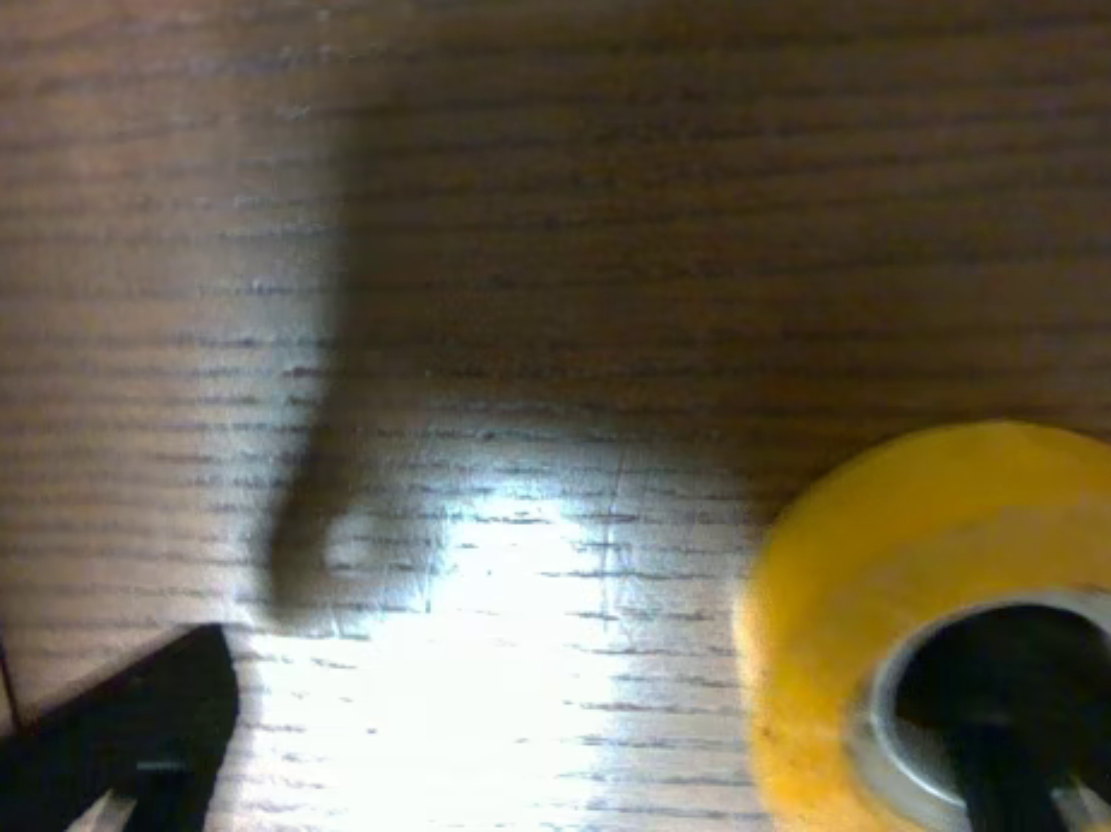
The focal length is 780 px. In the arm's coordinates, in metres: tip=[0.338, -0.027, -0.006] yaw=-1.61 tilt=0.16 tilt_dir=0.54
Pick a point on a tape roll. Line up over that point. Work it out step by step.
Tape roll: at (989, 515)
Going straight down, the gripper lands at: (576, 641)
Offset right in the image: about 0.040 m
Offset up in the image: about 0.030 m
Image right, in the arm's axes = (cos(yaw), sin(yaw)) = (cos(-1.61), sin(-1.61)) = (-0.039, -0.999)
Image up, in the arm's axes = (-sin(yaw), cos(yaw)) = (0.999, -0.039)
Move = offset right * image right + offset up * image up = 0.040 * (-0.039, -0.999) + 0.030 * (0.999, -0.039) = (0.028, -0.041) m
Goal = tip + move = (0.338, -0.027) + (0.028, -0.041) = (0.366, -0.068) m
Distance to move = sqrt(0.028^2 + (-0.041)^2) = 0.050 m
Lined up before the move (within 0.02 m)? 0.050 >= 0.02, so no
